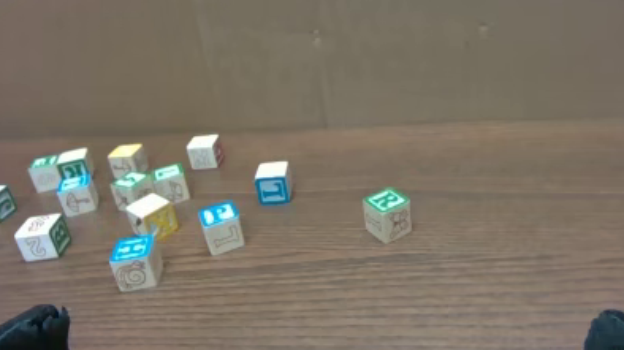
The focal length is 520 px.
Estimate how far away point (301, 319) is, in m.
0.36
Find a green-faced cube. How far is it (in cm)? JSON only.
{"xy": [387, 205], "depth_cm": 41.7}
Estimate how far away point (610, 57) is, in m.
0.56
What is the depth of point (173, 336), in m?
0.36
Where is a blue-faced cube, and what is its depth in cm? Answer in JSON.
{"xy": [136, 262], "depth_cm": 39.2}
